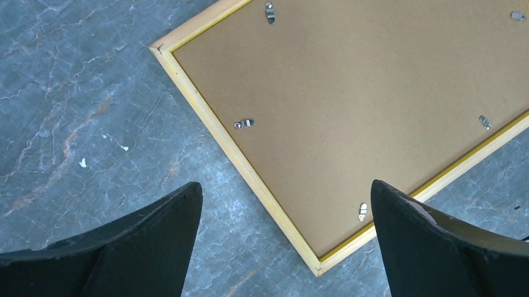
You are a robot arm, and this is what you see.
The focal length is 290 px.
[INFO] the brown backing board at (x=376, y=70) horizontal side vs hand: Right.
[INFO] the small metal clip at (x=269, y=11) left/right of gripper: Left.
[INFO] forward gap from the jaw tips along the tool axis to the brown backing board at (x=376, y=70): 8.5 inches.
